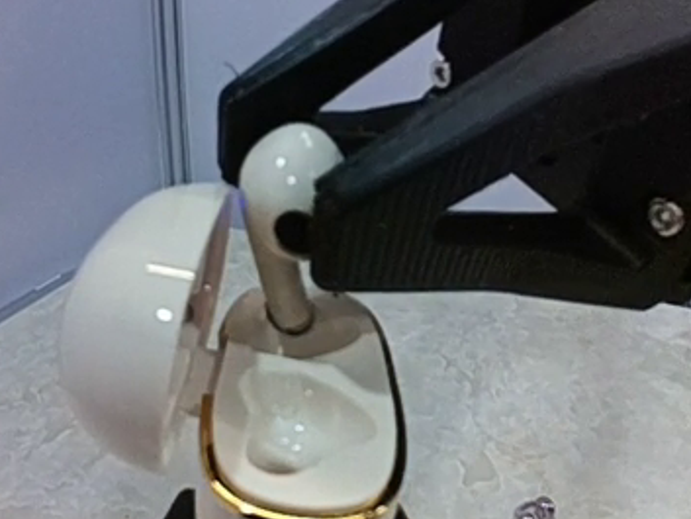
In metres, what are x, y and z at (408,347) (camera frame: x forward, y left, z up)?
(0.652, -0.062, -0.087)

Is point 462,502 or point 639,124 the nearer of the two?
point 639,124

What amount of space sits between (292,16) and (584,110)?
0.809 m

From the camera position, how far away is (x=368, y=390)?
77 mm

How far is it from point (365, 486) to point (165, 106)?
3.066ft

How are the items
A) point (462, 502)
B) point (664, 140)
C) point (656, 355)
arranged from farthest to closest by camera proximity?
point (656, 355) > point (462, 502) > point (664, 140)

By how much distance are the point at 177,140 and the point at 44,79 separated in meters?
0.282

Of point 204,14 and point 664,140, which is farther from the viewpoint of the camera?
point 204,14

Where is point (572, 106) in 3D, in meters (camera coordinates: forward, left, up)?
(0.078, -0.029, 0.018)

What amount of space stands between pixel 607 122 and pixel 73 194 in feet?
2.633

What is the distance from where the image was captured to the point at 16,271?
0.716 m

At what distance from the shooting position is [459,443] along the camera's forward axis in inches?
20.73

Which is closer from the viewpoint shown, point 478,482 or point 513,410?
point 478,482

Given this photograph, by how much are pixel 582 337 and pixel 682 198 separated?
0.598m

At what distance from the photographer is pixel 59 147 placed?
0.746 meters

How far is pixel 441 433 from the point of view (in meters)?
0.536

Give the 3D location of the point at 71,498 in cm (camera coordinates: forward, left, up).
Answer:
(44.7, 19.8, -18.3)

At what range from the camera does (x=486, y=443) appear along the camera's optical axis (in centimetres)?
52.5

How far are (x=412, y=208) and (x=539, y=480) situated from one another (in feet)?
1.519

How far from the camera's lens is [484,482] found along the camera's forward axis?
0.483 m

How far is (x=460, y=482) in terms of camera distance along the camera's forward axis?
48.4 cm

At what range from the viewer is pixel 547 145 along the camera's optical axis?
0.081 metres

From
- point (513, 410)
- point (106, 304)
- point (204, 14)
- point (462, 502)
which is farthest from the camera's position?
point (204, 14)
